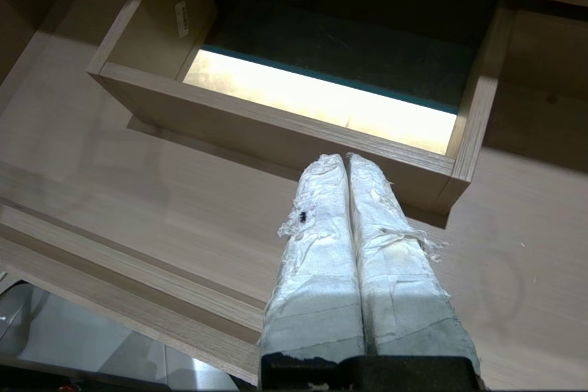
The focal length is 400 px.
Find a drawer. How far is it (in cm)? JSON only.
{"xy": [289, 74], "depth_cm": 57.1}
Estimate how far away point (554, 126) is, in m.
0.473
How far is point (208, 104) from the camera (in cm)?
39.9
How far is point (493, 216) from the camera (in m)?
0.449
